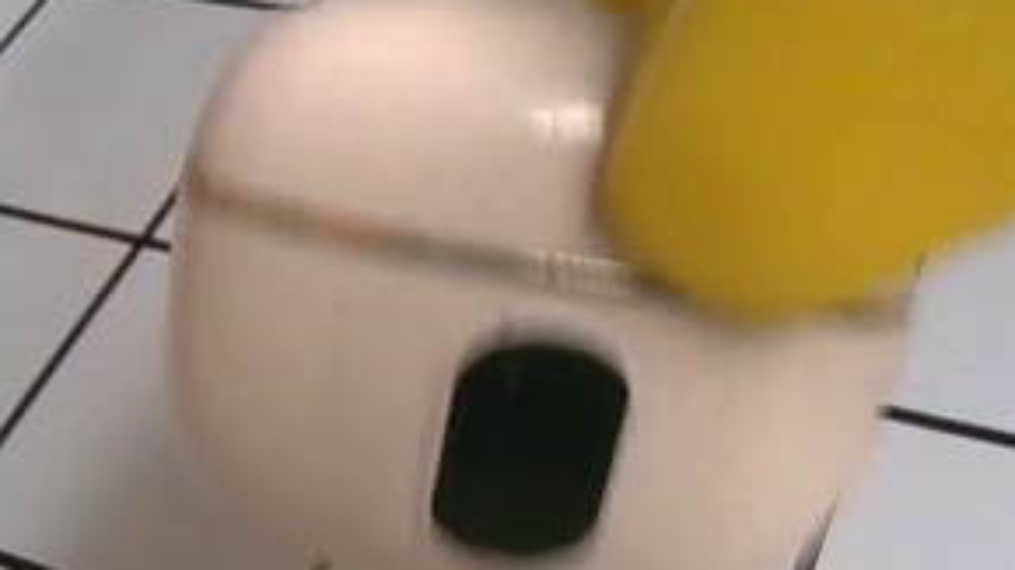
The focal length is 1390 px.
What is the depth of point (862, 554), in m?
0.287
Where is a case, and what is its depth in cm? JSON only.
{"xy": [474, 344], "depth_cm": 9.3}
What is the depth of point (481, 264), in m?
0.090
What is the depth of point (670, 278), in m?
0.090
